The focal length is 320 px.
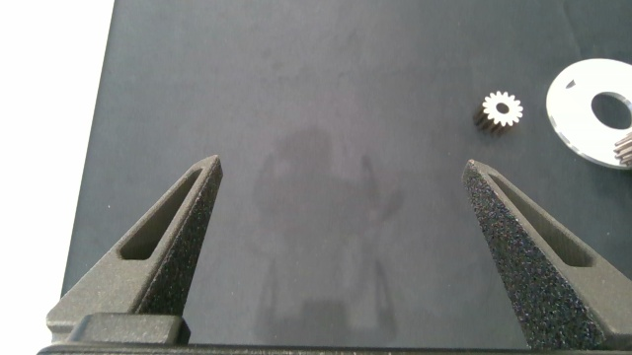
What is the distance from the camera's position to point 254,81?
393 mm

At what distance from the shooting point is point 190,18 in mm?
425

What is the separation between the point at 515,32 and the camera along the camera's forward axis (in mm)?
414

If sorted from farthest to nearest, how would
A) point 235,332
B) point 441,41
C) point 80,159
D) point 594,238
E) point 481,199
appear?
point 441,41 > point 80,159 > point 594,238 > point 235,332 > point 481,199

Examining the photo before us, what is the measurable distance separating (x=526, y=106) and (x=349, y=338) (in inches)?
13.10

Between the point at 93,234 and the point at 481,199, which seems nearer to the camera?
the point at 481,199

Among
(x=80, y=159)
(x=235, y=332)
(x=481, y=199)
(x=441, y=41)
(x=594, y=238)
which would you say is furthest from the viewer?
(x=441, y=41)

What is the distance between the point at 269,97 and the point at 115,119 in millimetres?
184

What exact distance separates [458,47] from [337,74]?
161mm

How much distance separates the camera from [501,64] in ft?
1.305

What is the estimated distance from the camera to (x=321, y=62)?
1.316ft

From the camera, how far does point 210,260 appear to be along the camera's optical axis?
12.85 inches

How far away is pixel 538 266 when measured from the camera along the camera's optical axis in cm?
8.1

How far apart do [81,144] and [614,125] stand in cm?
61.8

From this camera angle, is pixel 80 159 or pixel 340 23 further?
pixel 340 23

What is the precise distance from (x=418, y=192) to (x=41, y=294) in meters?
0.398

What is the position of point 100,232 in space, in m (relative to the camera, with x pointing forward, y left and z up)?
(0.335, 0.227, -0.058)

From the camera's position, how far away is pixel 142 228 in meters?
0.085

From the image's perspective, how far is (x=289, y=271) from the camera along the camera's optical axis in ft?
1.056

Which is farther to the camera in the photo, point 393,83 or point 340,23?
point 340,23

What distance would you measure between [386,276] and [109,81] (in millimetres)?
401

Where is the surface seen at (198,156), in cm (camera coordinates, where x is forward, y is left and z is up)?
(36.1, 13.2, 2.4)

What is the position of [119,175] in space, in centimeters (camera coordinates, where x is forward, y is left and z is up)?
(35.5, 21.8, 0.2)
